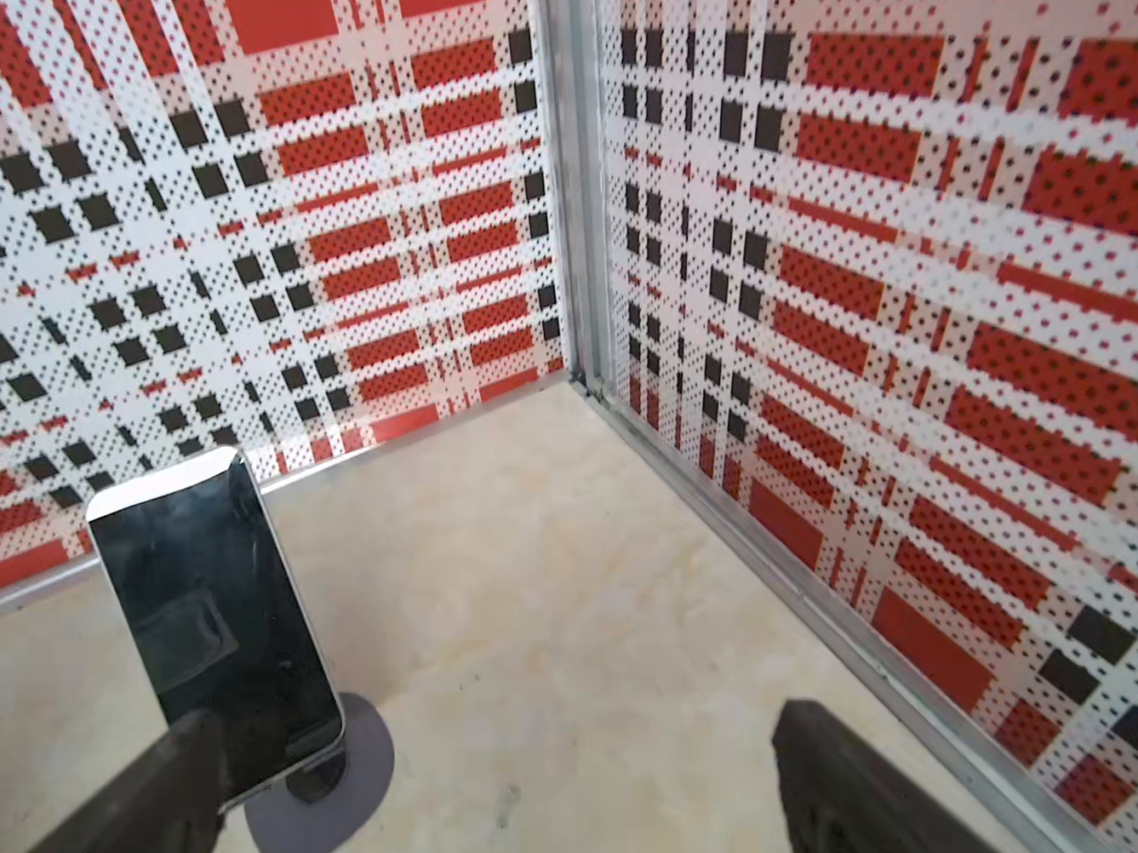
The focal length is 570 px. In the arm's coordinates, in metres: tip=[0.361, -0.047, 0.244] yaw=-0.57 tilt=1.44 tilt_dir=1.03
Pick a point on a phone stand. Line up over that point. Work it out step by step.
Phone stand: at (311, 810)
Where the gripper would land: below the image
Gap right in the image ≈ -0.145 m
Gap up in the image ≈ 0.100 m
Image right, in the arm's axes = (cos(yaw), sin(yaw)) = (cos(-0.57), sin(-0.57)) = (0.842, -0.540)
Image up, in the arm's axes = (-sin(yaw), cos(yaw)) = (0.540, 0.842)
Move = gap right × image right + gap up × image up = -0.145 × (0.842, -0.540) + 0.100 × (0.540, 0.842) = (-0.068, 0.162) m
Goal = tip + move = (0.361, -0.047) + (-0.068, 0.162) = (0.293, 0.115) m
Distance to move = √((-0.068)² + 0.162²) = 0.176 m
Lined up before moving (within 0.02 m)? 0.176 ≥ 0.02, so no
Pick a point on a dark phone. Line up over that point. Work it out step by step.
Dark phone: at (186, 548)
Where the gripper would land: below the image
Gap right in the image ≈ -0.162 m
Gap up in the image ≈ 0.142 m
Image right, in the arm's axes = (cos(yaw), sin(yaw)) = (cos(-0.57), sin(-0.57)) = (0.842, -0.540)
Image up, in the arm's axes = (-sin(yaw), cos(yaw)) = (0.540, 0.842)
Move = gap right × image right + gap up × image up = -0.162 × (0.842, -0.540) + 0.142 × (0.540, 0.842) = (-0.060, 0.207) m
Goal = tip + move = (0.361, -0.047) + (-0.060, 0.207) = (0.301, 0.160) m
Distance to move = √((-0.060)² + 0.207²) = 0.216 m
Lined up before moving (within 0.02 m)? 0.216 ≥ 0.02, so no
